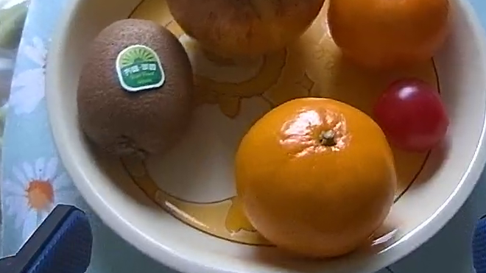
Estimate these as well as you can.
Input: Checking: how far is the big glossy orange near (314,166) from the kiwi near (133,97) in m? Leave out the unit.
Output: 0.073
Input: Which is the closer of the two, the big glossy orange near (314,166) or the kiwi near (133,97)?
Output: big glossy orange
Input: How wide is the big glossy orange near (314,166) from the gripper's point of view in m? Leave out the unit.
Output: 0.055
